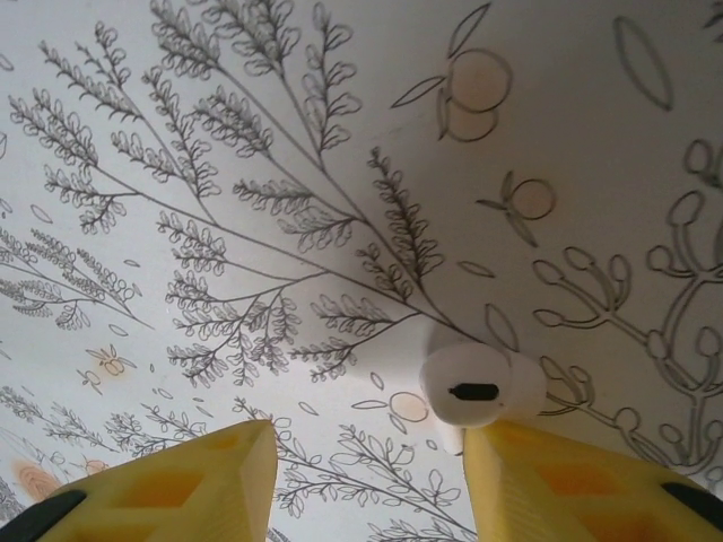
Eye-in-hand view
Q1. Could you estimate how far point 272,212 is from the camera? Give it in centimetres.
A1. 9.0 centimeters

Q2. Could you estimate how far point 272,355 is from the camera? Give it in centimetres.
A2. 10.9 centimeters

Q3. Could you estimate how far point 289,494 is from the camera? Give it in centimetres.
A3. 13.5 centimeters

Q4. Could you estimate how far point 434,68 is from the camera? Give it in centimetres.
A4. 6.8 centimeters

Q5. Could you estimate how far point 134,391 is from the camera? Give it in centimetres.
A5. 13.9 centimeters

